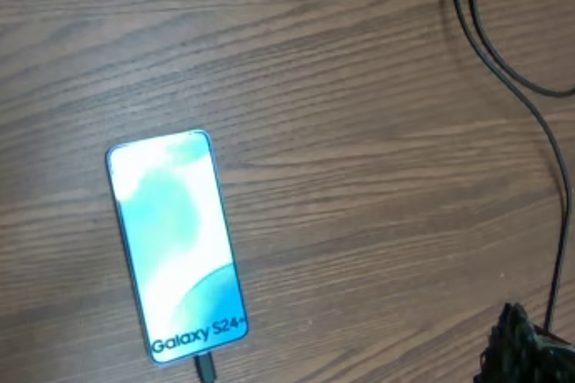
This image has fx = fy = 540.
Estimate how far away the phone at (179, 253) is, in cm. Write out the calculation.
True size ≈ 15.7 cm
Edges: (155, 139), (200, 352)
Size in pixels = √((200 - 155)² + (352 - 139)²) = 218 px
Distance from the camera = focal length · true size / size in pixels = 540 · 15.7 / 218 = 38.9 cm
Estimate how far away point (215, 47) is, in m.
0.416
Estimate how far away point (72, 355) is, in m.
0.370
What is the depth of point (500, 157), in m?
0.501
